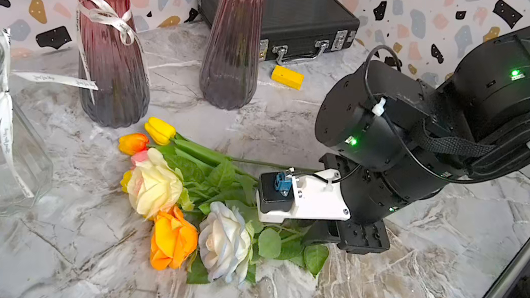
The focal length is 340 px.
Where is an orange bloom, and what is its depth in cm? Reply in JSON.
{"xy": [174, 233], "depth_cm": 39.9}
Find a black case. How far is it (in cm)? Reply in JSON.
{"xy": [306, 19], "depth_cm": 69.7}
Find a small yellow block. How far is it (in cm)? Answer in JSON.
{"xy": [282, 76], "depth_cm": 65.5}
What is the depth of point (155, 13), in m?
0.72
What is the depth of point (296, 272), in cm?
44.8
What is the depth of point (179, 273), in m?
0.42
